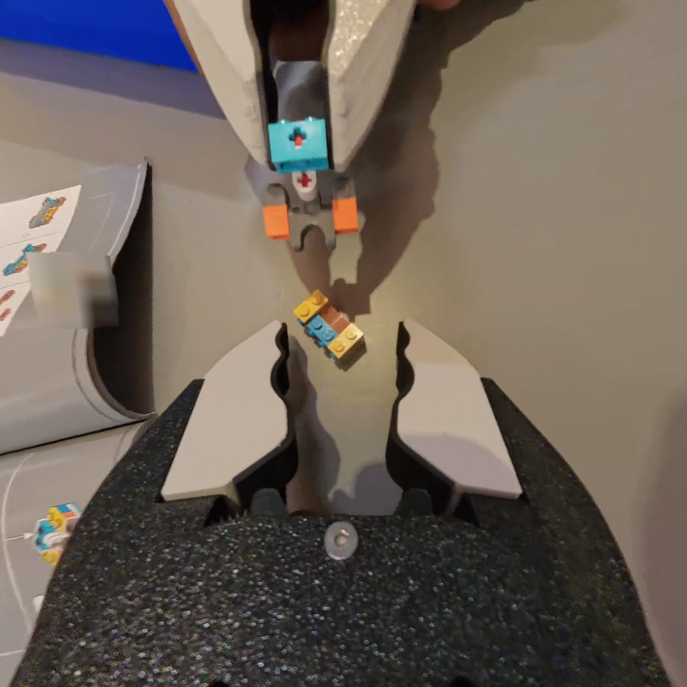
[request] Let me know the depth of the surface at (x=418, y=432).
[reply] 7.4 centimeters
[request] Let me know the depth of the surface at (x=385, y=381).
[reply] 14.5 centimeters
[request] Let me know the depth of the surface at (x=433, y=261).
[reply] 15.5 centimeters
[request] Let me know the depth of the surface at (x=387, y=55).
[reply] 7.7 centimeters
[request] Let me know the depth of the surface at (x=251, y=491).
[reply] 6.6 centimeters
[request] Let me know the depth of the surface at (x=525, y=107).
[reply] 16.6 centimeters
